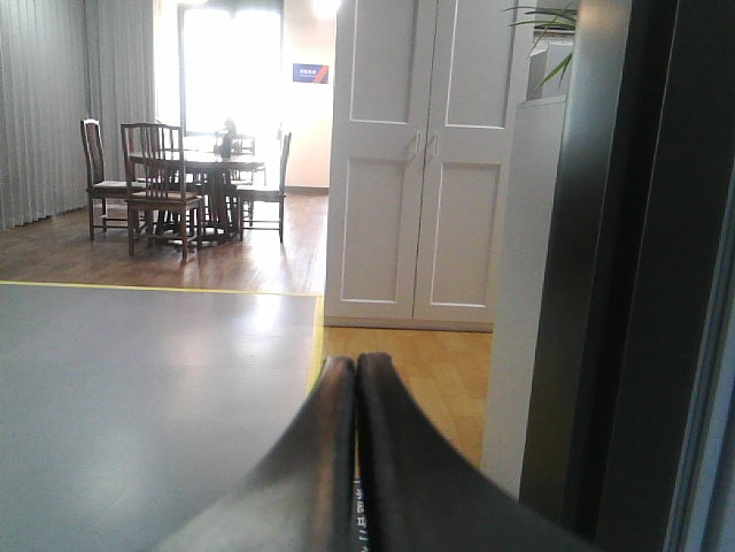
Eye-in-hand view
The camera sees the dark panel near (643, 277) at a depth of 30 cm.
